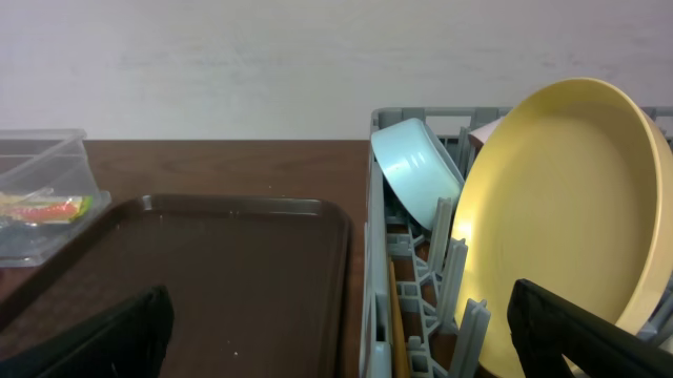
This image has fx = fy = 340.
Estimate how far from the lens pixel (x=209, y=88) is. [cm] 58.2 cm
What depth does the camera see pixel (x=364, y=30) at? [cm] 51.3 cm
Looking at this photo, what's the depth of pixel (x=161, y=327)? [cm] 9.1 cm
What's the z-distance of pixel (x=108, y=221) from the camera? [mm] 407 mm
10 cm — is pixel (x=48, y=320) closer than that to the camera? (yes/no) no
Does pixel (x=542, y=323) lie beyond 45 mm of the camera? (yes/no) yes
